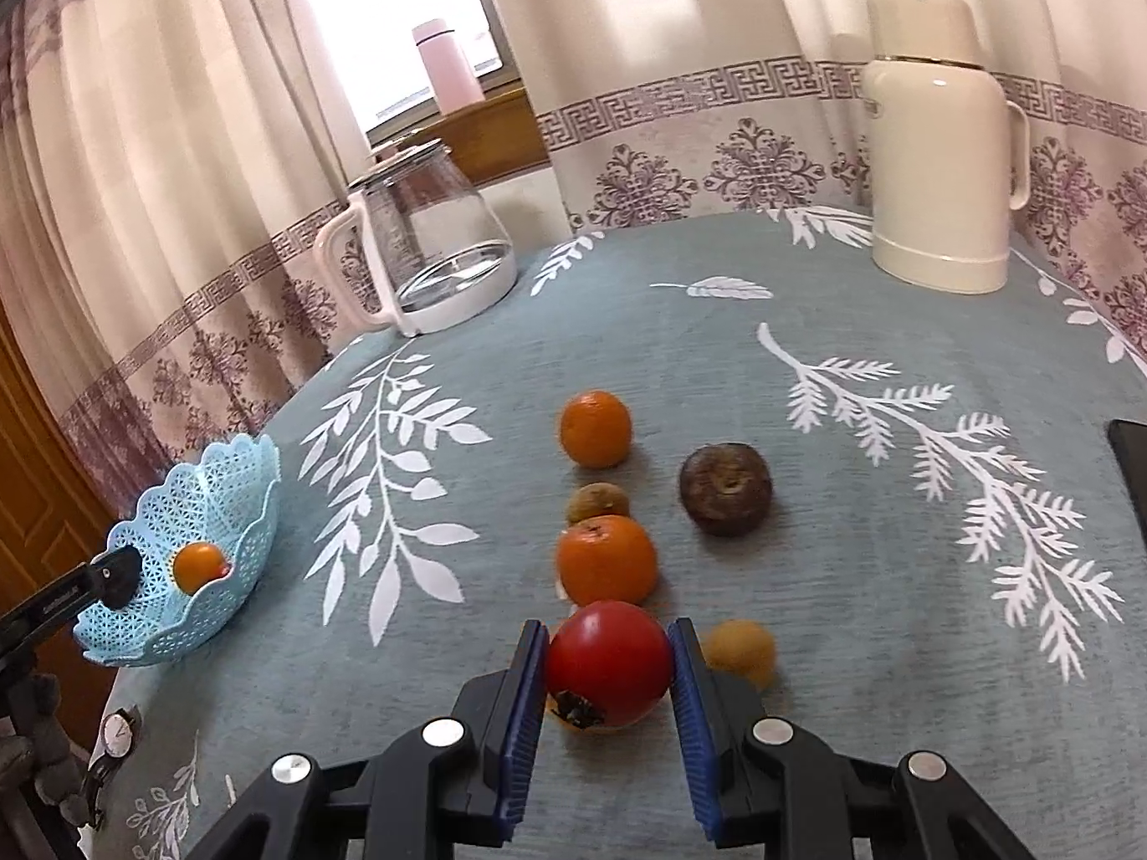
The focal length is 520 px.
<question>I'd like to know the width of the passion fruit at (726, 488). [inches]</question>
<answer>I'd estimate 1.6 in.</answer>
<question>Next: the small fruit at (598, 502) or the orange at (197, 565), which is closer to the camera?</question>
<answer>The small fruit sits closer.</answer>
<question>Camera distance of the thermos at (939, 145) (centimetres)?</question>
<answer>I'd estimate 23.6 cm.</answer>
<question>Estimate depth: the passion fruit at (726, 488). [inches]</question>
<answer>It's roughly 8.1 in from the lens.</answer>
